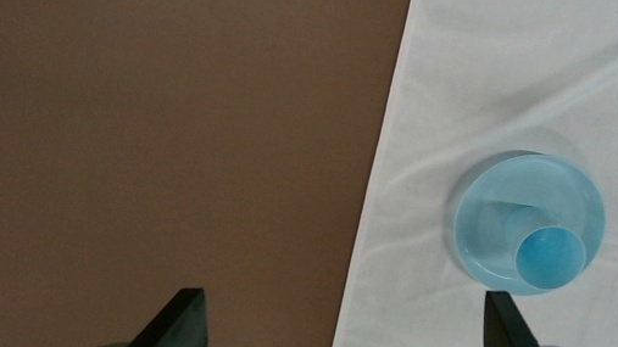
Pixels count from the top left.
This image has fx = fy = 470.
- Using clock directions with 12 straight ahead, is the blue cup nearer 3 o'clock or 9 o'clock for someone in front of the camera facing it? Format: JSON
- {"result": "9 o'clock"}
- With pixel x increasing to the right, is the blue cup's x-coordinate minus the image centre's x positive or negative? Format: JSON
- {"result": "positive"}
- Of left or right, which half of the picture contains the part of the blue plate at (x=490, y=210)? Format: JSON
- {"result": "right"}
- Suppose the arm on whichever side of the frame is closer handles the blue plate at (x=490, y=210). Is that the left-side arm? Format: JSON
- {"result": "no"}
